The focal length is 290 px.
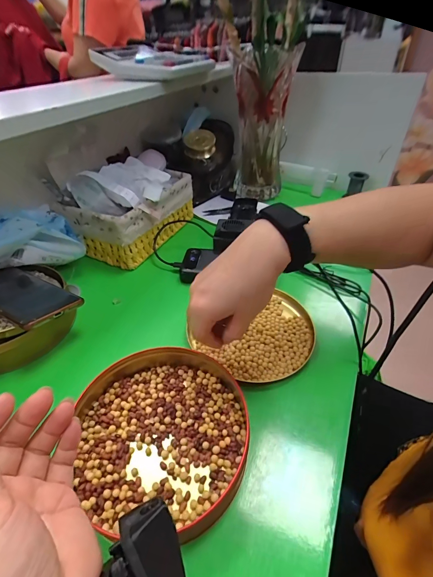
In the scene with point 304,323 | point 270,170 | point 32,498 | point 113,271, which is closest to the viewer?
point 32,498

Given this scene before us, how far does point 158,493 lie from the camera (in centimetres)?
25.6

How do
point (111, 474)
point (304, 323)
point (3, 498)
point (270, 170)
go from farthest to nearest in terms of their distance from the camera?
point (270, 170) → point (304, 323) → point (111, 474) → point (3, 498)

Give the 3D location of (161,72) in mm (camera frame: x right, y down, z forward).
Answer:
(-86, -340, 459)

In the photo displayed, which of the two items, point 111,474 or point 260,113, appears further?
point 260,113

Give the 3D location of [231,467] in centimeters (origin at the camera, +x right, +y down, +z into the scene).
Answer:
(1.3, 16.5, 26.9)

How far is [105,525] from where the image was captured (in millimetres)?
236

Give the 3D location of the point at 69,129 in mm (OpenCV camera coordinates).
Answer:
(-241, -260, 479)

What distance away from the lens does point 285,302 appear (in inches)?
17.14

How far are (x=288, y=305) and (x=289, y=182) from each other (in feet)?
1.430

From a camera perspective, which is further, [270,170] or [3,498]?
[270,170]

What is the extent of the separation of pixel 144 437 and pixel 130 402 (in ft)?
0.130

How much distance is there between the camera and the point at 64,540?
0.158 meters

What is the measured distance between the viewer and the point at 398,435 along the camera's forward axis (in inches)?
24.66

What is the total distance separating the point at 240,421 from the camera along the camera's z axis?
0.980 feet

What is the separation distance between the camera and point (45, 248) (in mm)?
443

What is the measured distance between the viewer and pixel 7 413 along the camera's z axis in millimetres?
185

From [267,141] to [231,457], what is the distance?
59.9cm

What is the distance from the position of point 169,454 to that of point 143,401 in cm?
6.1

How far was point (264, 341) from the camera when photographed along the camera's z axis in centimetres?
38.0

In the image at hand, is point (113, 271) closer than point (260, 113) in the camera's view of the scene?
Yes

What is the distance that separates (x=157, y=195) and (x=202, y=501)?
432 mm

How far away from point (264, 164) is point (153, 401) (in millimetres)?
565
